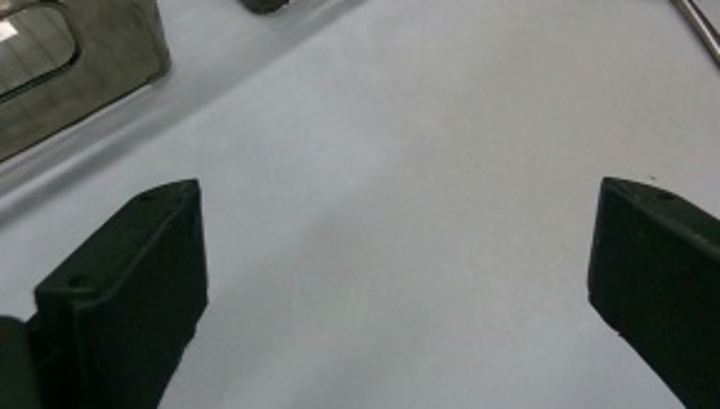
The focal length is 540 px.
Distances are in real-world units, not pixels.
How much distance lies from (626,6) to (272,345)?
247 millimetres

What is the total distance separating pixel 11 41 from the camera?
0.223 metres

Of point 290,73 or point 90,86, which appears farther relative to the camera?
point 290,73

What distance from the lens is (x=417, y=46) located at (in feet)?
0.825

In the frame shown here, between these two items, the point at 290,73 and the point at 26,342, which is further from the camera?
the point at 290,73

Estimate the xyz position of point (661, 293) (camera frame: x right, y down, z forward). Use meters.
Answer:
(0.046, 0.013, 0.083)

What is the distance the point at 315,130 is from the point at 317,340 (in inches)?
3.36

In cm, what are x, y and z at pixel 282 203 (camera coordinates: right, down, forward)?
(-3.0, -0.1, 20.9)

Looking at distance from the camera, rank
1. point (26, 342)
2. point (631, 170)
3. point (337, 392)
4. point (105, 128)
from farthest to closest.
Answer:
1. point (631, 170)
2. point (105, 128)
3. point (337, 392)
4. point (26, 342)

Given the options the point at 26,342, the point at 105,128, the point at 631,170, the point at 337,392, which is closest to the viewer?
the point at 26,342

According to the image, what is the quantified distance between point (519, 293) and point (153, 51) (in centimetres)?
16.9

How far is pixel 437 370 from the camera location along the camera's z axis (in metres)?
0.188

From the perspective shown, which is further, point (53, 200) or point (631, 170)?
point (631, 170)

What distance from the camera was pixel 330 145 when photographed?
223 millimetres

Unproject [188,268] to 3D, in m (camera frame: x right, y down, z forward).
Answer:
(-0.028, 0.010, 0.087)

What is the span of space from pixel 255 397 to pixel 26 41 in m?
0.177

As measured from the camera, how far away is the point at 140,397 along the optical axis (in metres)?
0.073

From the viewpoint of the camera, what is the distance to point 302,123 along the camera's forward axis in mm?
225

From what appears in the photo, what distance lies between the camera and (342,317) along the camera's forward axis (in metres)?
0.192

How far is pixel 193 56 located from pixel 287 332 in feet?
0.420

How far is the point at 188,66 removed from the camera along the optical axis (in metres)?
0.232

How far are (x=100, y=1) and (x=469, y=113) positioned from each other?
15.1 cm

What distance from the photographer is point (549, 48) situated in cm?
26.0
